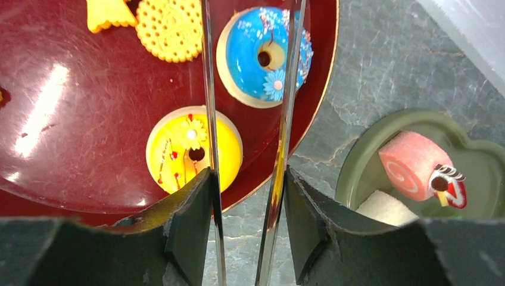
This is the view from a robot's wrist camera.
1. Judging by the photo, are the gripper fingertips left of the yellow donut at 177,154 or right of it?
right
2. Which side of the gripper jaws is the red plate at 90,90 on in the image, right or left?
left
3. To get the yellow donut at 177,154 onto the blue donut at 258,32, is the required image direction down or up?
up
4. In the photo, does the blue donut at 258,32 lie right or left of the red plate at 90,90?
right
